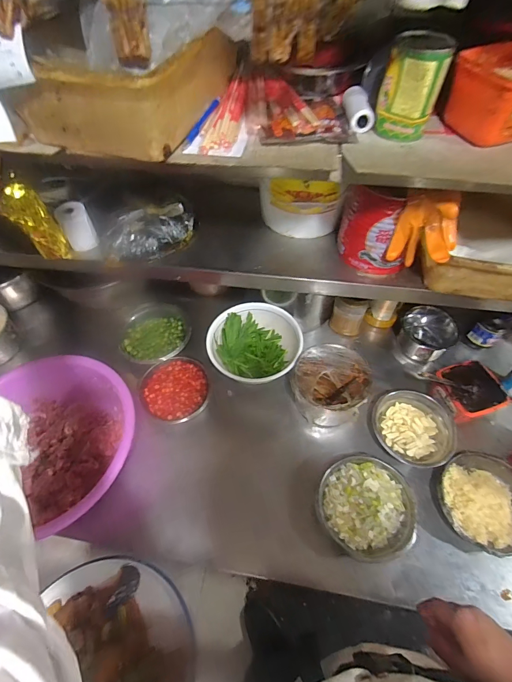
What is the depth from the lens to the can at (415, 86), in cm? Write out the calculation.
Edge pixels: (428, 30), (397, 141)
Physical span parallel to the image plane ≈ 15.6 cm
Apparent span = √((428 - 397)² + (141 - 30)²) = 115 px
Focal length ≈ 350 px
Distance = focal length × physical span / apparent span = 350 × 15.6 / 115 = 47.5 cm
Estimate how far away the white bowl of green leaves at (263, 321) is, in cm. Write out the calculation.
Edge pixels: (205, 343), (303, 343)
Physical span parallel to the image plane ≈ 22.7 cm
Apparent span = 303 - 205 = 98 px
Distance = focal length × physical span / apparent span = 350 × 22.7 / 98 = 81.1 cm
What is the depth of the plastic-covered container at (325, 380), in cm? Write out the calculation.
Edge pixels: (329, 343), (329, 428)
Physical span parallel to the image plane ≈ 18.5 cm
Apparent span = 428 - 343 = 85 px
Distance = focal length × physical span / apparent span = 350 × 18.5 / 85 = 76.2 cm
